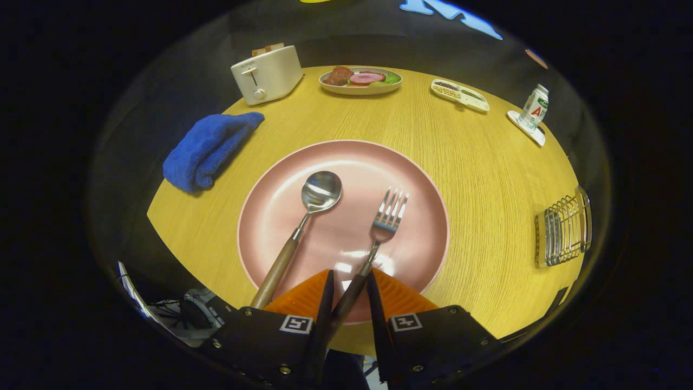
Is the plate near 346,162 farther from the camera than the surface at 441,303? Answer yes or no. yes
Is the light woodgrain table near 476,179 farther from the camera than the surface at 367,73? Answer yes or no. no
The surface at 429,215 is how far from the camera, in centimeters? 15.5cm
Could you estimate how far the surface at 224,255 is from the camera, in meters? 0.162m
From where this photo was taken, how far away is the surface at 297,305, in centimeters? 8.4cm
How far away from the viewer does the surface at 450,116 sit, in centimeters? 27.0cm
